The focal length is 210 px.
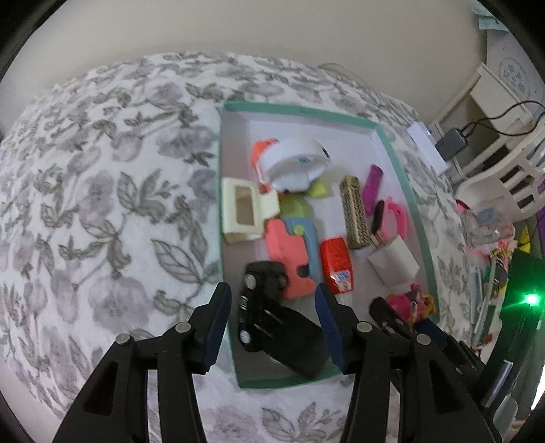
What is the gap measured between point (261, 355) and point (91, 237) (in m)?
0.21

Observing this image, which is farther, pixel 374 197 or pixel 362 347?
pixel 374 197

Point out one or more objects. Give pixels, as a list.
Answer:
- white band [293,163]

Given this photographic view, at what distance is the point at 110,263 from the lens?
0.529ft

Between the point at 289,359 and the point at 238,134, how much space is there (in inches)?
9.43

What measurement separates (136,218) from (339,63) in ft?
1.67

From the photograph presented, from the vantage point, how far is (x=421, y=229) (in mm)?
210

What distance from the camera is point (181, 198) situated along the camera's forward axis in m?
0.20

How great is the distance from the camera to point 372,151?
0.27 metres

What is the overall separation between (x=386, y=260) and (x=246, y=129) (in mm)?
220

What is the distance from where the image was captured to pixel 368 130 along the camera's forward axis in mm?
272

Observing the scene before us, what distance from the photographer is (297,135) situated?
25.0cm

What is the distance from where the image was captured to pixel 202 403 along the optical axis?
0.14m

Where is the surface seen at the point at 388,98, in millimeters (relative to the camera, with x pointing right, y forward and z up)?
(282, 368, 327)

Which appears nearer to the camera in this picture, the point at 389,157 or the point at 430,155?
the point at 389,157

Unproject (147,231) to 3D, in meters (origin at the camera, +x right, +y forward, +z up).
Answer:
(-0.122, 0.179, 0.003)

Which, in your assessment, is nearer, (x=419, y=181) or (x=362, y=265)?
(x=362, y=265)

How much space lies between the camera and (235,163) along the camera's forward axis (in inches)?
8.61
